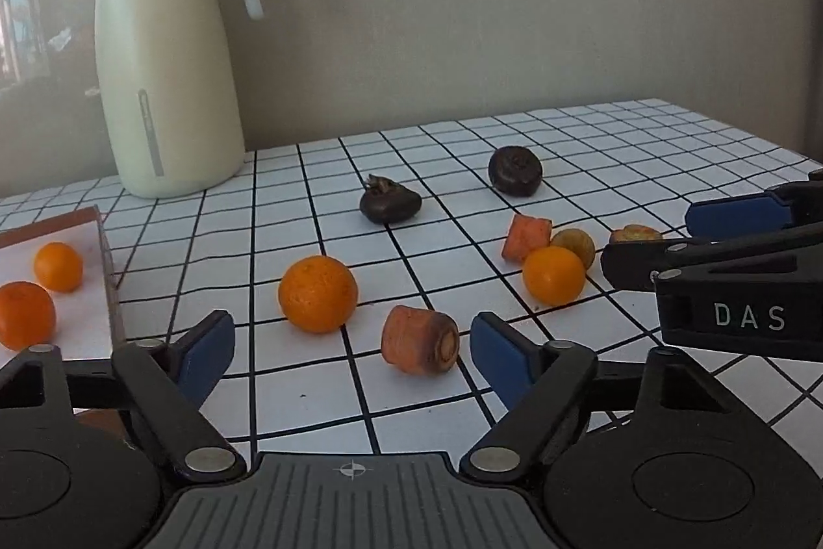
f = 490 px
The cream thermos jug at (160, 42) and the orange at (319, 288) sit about 28.3 centimetres from each other.
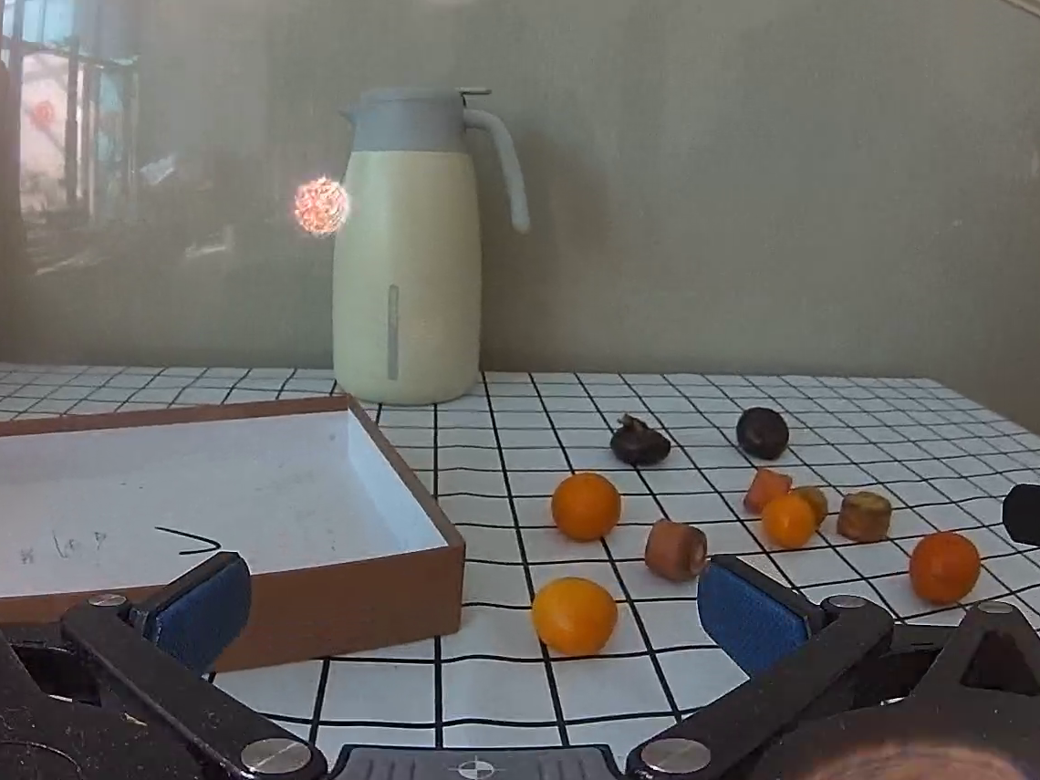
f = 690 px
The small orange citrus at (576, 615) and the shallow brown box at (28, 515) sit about 32.5 centimetres from each other.
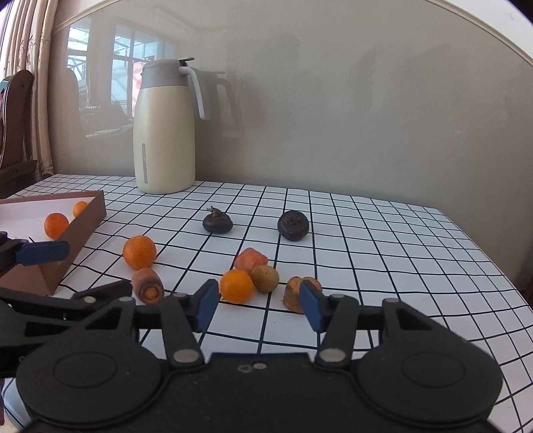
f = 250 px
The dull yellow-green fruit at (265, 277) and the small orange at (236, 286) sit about 3.1 centimetres from each other.
